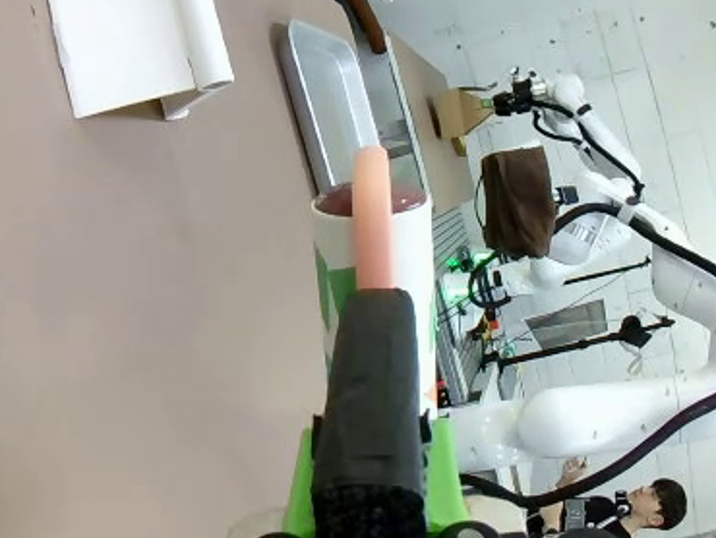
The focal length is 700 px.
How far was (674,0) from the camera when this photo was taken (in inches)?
146.01

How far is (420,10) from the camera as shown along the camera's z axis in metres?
4.275

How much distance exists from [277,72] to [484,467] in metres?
0.697

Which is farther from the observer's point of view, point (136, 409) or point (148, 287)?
point (148, 287)

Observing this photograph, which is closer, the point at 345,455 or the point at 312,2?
the point at 345,455

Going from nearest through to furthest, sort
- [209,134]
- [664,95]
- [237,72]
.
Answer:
1. [209,134]
2. [237,72]
3. [664,95]

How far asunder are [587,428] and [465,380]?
56.30 inches

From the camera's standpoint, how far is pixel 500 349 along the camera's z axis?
2.915 m

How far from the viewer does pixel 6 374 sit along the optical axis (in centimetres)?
33.5

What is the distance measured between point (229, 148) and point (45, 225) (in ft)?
0.936

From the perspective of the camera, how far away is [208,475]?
494 millimetres

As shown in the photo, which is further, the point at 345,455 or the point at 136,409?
the point at 136,409

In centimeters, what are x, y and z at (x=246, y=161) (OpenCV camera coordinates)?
(-11.2, -10.8, 69.1)

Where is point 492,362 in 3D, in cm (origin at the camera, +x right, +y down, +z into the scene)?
(55.6, 38.6, 282.9)

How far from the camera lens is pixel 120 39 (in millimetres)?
446

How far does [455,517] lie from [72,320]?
13.19 inches

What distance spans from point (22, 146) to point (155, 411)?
19.6cm

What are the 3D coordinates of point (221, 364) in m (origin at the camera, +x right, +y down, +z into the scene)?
(-0.110, 0.077, 0.553)

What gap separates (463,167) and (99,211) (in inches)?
109.61

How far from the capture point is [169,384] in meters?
0.477

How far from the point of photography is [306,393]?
69.7 cm

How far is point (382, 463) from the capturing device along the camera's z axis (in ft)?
0.368

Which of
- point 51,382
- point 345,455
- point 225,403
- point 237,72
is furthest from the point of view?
point 237,72
